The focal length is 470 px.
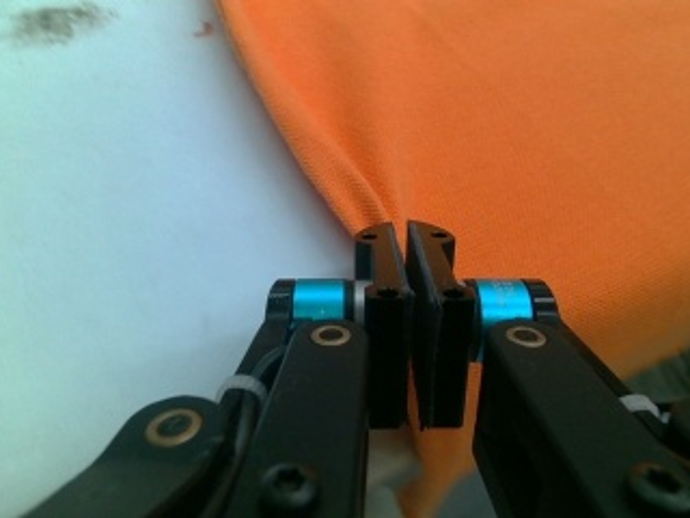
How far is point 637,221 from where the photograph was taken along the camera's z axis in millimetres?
130

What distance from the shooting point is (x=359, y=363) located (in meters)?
0.068

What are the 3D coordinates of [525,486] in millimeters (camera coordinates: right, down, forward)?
(27, 34, 68)

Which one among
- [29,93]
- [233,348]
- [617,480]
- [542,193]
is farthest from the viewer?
[29,93]

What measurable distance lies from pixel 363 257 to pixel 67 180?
95 mm

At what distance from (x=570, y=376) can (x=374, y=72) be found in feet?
0.415

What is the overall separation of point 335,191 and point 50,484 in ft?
0.288

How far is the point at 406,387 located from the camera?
0.085m

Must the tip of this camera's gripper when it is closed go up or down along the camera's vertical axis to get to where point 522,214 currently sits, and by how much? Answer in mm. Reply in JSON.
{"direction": "up", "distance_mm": 20}

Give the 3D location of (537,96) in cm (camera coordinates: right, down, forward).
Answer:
(6.9, -5.8, 16.4)

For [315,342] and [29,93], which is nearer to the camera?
[315,342]

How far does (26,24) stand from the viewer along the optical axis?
0.579 feet

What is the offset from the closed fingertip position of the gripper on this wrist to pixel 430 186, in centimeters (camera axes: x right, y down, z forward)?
(1.1, -2.8, 1.7)

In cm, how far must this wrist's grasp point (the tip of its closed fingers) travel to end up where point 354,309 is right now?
3.0

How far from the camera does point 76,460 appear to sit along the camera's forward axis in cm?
9.6

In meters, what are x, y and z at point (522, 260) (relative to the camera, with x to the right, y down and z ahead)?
(0.044, 0.000, 0.116)

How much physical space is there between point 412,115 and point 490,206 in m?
0.043

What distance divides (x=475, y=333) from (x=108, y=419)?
7.8 centimetres

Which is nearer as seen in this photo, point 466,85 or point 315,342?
point 315,342

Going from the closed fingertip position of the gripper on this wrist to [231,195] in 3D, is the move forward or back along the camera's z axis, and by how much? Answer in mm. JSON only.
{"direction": "forward", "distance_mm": 24}

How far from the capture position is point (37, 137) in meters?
0.144

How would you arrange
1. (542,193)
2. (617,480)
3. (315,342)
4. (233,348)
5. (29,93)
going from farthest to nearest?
(29,93) → (542,193) → (233,348) → (315,342) → (617,480)

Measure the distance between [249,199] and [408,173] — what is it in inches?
1.83

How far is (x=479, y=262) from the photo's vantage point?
114mm

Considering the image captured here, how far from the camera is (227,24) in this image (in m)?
0.176

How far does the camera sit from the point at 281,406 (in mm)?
59

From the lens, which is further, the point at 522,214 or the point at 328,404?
the point at 522,214
